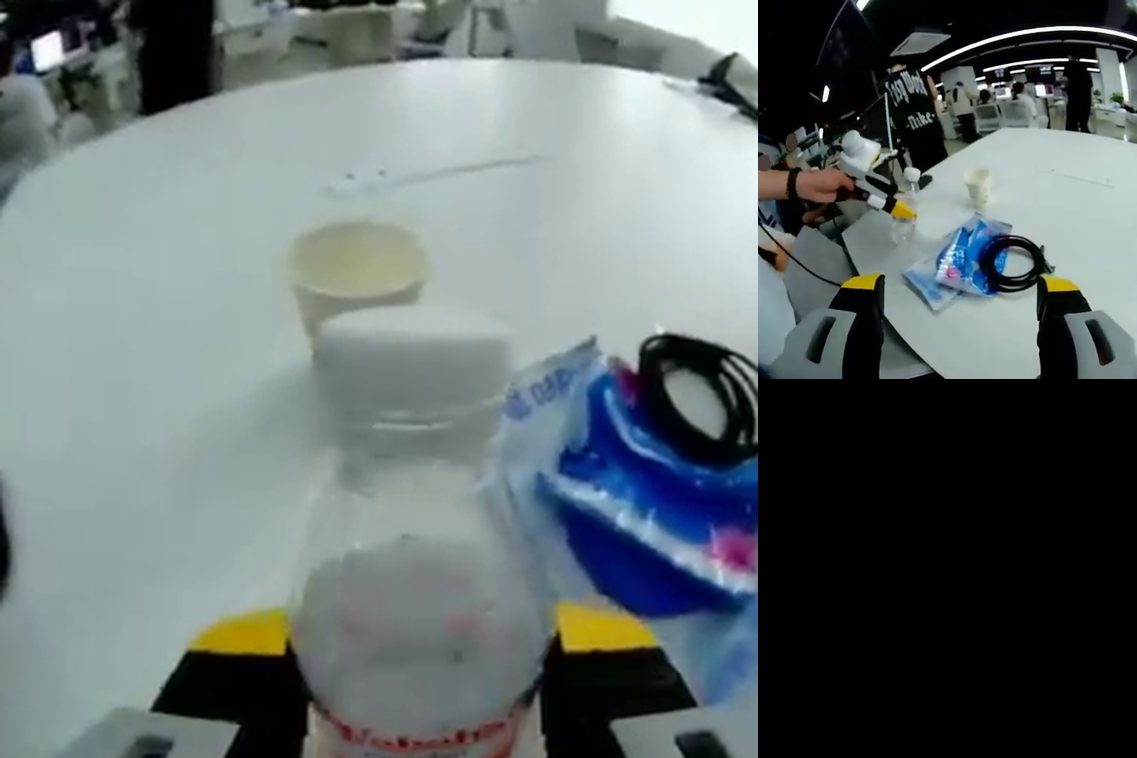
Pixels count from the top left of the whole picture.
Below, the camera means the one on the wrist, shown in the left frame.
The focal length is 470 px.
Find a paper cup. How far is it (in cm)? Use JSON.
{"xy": [360, 283], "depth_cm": 21.6}
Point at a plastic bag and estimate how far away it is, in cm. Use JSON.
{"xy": [650, 527], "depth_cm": 19.6}
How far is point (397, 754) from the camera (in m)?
0.08
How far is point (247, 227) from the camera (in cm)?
37.9
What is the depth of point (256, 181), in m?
0.44
